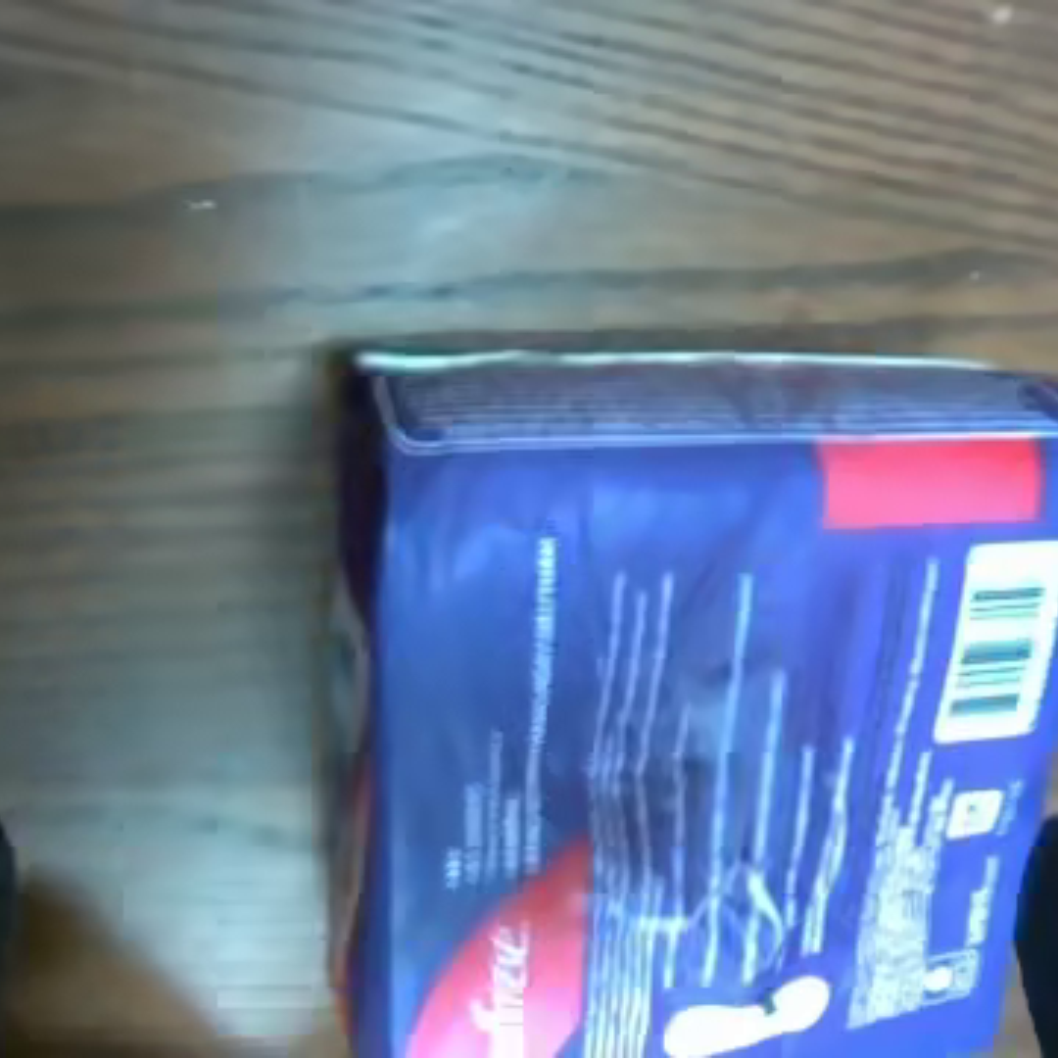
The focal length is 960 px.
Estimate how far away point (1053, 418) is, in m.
0.149
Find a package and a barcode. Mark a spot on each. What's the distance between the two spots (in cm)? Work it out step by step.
Package: pixel (718, 577), depth ≈ 13.6 cm
Barcode: pixel (1006, 615), depth ≈ 14.9 cm
Difference across the image ≈ 4.9 cm
Depth difference = 14.9 - 13.6 = 1.3 cm
Distance = √(difference across the image² + depth difference²) = √(4.9² + 1.3²) = 5.1 cm
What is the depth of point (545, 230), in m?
0.169
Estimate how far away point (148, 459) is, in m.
0.163
